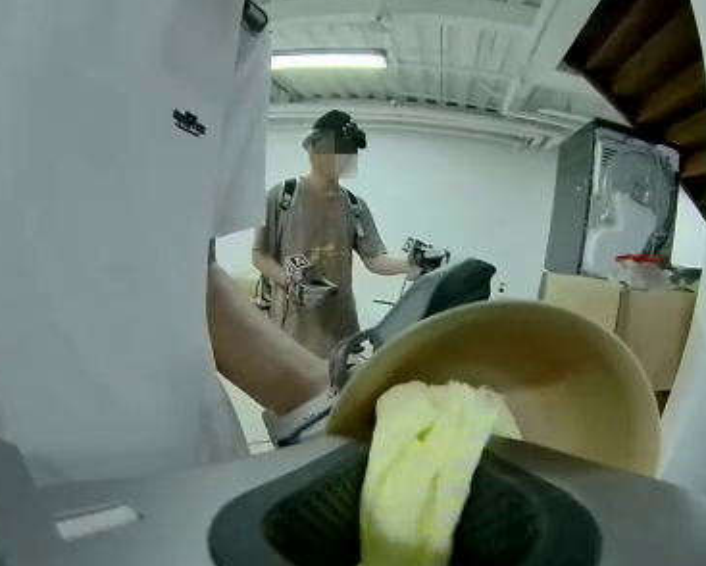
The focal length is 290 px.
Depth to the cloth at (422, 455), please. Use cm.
Estimated at 7.8 centimeters.
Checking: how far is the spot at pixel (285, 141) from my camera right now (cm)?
I'd say 381.6 centimeters.
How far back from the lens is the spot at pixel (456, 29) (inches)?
That's 69.2 inches.
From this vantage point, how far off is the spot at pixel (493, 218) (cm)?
Roughly 316.5 centimeters.
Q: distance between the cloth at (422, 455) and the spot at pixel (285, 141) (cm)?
Approximately 434.2 centimeters.
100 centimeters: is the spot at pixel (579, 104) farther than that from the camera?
Yes.
